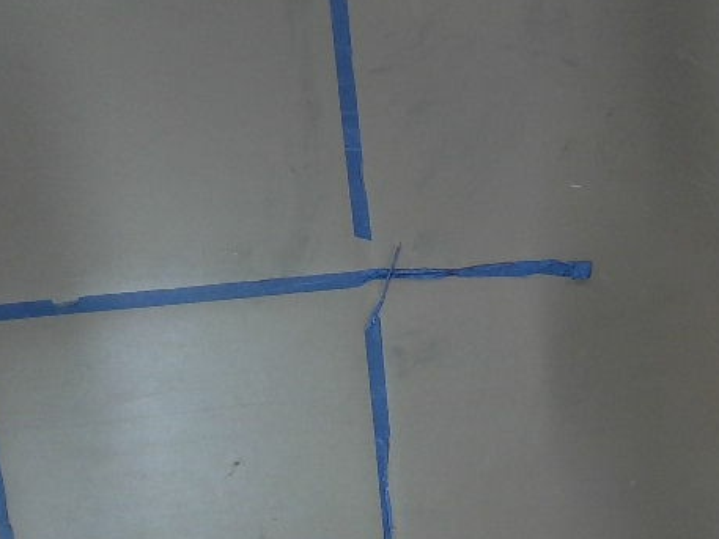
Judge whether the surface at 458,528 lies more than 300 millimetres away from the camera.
yes
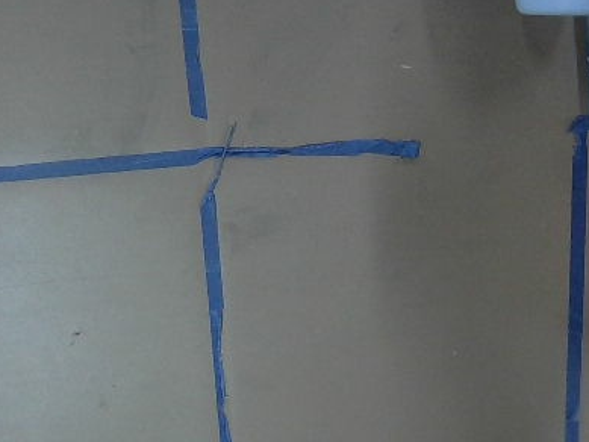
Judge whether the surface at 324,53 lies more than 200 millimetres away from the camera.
yes
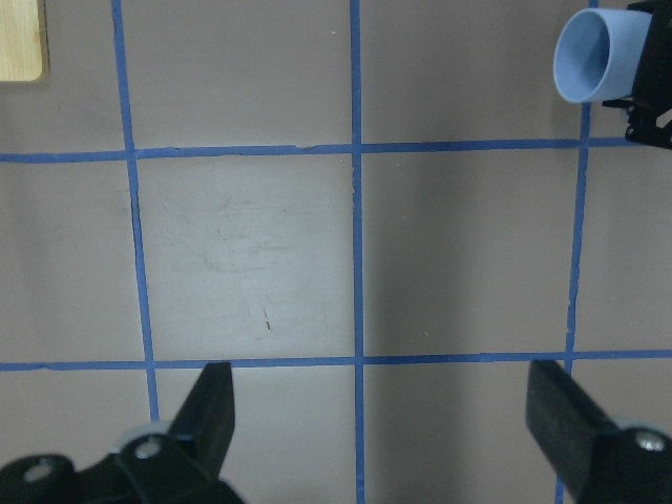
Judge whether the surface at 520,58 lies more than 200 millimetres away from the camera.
yes
